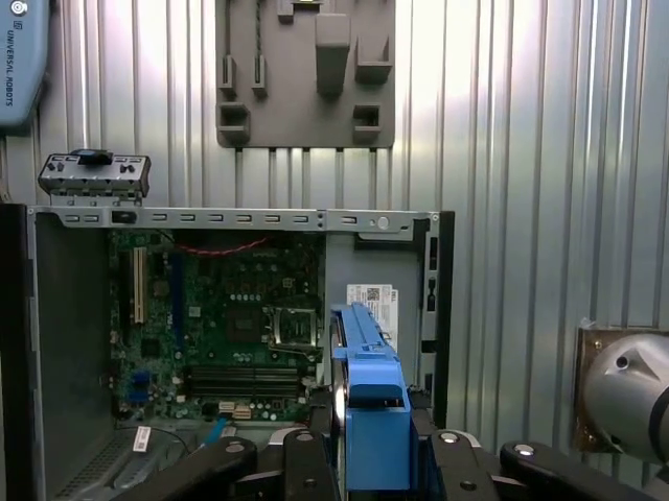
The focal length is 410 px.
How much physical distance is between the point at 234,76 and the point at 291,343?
31.0cm

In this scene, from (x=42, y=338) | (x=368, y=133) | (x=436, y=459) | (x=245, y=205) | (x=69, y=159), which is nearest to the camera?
(x=436, y=459)

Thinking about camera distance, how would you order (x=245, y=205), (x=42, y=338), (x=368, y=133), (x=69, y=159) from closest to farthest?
1. (x=42, y=338)
2. (x=69, y=159)
3. (x=368, y=133)
4. (x=245, y=205)

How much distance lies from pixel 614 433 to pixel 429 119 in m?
0.423

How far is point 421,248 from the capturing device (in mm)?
331

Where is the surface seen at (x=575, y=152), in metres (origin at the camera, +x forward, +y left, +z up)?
(0.492, -0.289, 0.123)

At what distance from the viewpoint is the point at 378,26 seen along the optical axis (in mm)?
471

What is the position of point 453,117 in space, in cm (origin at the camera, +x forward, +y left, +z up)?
(48.6, -14.0, 16.3)

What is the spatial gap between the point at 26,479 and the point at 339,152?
1.404 ft

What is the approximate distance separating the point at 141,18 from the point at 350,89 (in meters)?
0.255

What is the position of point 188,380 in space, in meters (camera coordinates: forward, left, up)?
(0.483, 0.171, -0.147)

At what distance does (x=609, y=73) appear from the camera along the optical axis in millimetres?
487

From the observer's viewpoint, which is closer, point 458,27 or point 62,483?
point 62,483

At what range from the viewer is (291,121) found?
478mm

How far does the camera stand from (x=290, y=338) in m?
0.482

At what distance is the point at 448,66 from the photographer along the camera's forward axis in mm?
482

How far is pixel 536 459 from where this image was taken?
0.330 ft

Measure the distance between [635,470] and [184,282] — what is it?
606 millimetres

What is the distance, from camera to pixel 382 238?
0.325 metres

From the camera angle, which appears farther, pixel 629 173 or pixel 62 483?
pixel 629 173

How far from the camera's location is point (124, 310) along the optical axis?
1.563 ft

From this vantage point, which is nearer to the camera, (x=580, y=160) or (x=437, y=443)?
(x=437, y=443)

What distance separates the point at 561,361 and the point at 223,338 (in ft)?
1.360
